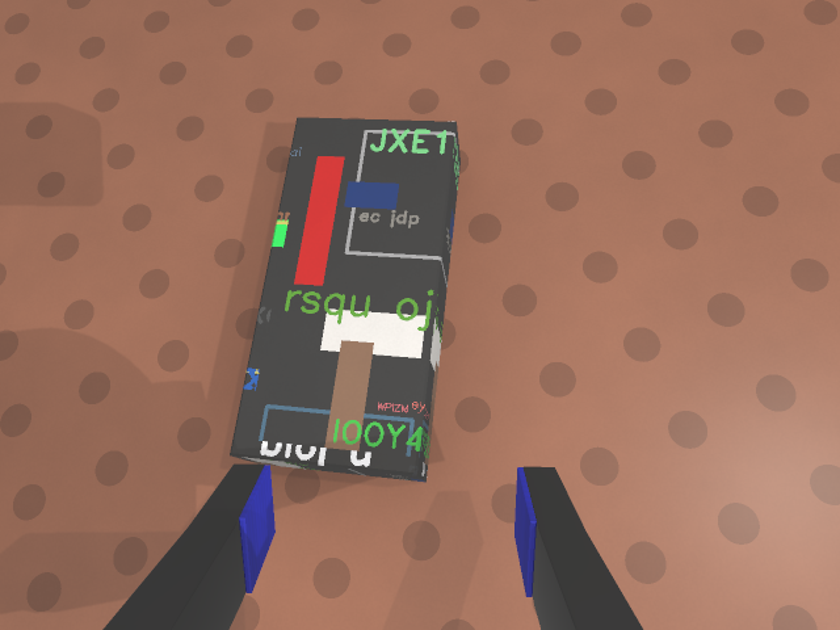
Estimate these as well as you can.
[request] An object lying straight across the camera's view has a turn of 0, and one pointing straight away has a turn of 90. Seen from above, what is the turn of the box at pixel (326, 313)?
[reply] about 83 degrees
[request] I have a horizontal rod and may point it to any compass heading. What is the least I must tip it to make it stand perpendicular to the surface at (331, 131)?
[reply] about 90 degrees
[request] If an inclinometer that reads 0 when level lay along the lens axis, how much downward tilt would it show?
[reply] about 70 degrees
